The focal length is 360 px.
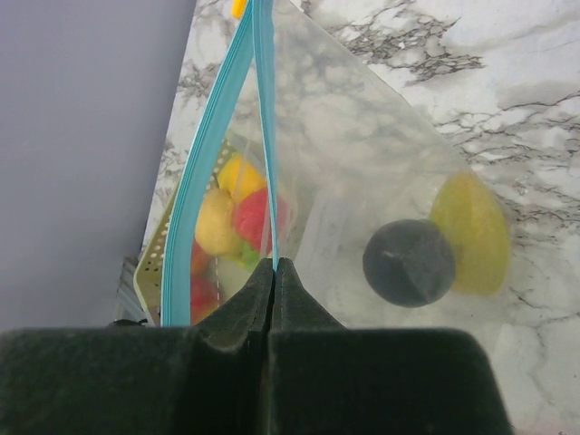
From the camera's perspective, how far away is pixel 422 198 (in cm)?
35.7

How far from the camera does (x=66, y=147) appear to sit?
62.7 cm

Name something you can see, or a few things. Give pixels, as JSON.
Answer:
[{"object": "clear zip-top bag", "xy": [362, 154]}]

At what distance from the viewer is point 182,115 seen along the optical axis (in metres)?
0.658

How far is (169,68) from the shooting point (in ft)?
2.342

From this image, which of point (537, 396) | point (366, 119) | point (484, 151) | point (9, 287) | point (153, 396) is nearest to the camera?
point (153, 396)

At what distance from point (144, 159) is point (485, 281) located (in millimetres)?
659

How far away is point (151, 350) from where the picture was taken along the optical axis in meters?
0.034

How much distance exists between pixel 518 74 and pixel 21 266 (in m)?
0.784

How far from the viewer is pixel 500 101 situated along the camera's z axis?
304 millimetres

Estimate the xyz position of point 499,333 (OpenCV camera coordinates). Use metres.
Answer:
(0.171, 0.094, 0.290)

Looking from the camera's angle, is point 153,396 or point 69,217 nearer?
point 153,396

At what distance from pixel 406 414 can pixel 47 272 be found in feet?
2.600

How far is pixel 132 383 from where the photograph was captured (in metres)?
0.032

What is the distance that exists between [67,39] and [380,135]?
54.9 centimetres

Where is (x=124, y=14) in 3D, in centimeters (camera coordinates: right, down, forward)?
(-30.2, -37.0, 63.4)

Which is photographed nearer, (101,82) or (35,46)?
(35,46)

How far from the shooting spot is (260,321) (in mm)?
85
